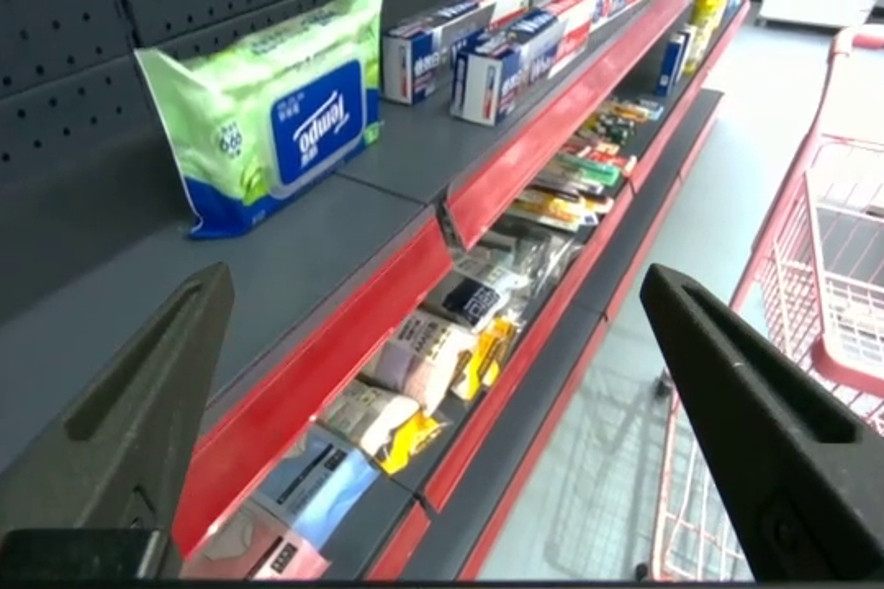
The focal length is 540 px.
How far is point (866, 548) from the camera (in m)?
0.066
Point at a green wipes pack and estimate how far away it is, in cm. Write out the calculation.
Location: (267, 105)
Edge pixels: (259, 33), (299, 193)
Size in the image = √((299 − 259)² + (193 − 33)²) = 165 px
Physical size ≈ 10.1 cm
Distance = focal length × physical size / size in the image = 540 × 10.1 / 165 = 33.1 cm
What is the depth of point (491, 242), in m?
0.937
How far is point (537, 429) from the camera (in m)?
1.160
